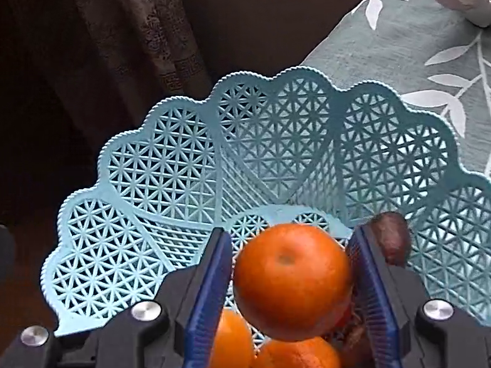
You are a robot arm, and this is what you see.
Q1. vertically in the picture, does the light blue lattice basket at (286, 147) go down or up to reach the orange at (293, 280)?
[1] up
[2] down
A1. [2] down

Q2. In this wrist-camera image, is the light blue lattice basket at (286, 147) farther from the camera than the orange at (293, 280) or closer to it?
[1] farther
[2] closer
A2. [1] farther

Q3. Is the orange at (293, 280) less broad than 20mm?
[1] Yes
[2] No
A3. [2] No

